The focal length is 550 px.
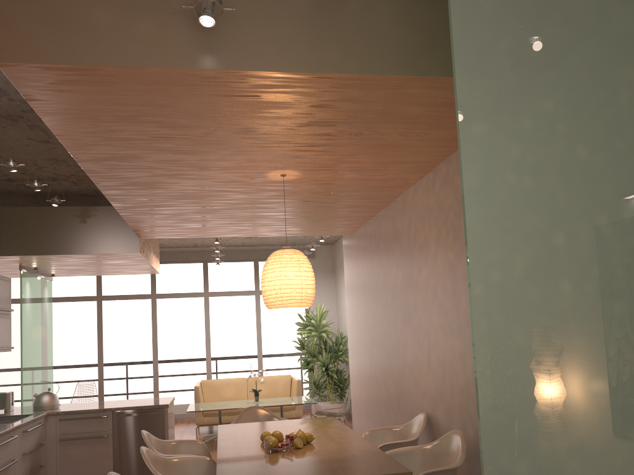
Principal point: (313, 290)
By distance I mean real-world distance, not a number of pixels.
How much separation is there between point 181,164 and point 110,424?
312cm

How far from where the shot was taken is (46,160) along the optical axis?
540 cm

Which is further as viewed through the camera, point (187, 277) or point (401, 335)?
point (187, 277)

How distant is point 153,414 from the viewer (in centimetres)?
569

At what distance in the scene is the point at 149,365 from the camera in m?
10.7

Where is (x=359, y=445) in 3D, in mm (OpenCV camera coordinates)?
(308, 1029, 3638)

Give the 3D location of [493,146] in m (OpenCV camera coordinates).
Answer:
(0.51, -0.41, 1.54)

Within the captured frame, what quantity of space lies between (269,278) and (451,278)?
4.35 ft

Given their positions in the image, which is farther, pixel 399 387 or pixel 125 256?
pixel 125 256

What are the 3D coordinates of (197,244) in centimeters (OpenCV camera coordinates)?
(-224, -90, 1064)

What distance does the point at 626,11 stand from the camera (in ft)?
5.42

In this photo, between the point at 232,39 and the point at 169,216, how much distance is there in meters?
3.10

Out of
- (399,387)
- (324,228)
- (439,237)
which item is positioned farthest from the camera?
(324,228)

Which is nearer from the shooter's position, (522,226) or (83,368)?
(522,226)

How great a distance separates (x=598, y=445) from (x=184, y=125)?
103 inches

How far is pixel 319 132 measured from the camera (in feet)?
11.0

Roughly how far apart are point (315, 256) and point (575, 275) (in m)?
9.89

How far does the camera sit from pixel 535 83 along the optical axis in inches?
62.2

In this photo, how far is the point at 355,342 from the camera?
273 inches

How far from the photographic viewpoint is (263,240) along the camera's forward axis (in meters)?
10.6

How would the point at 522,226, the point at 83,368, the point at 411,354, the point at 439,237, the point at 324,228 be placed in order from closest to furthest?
the point at 522,226 < the point at 439,237 < the point at 411,354 < the point at 324,228 < the point at 83,368

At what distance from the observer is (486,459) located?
1.46 meters

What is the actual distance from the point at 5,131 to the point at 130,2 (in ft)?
9.19
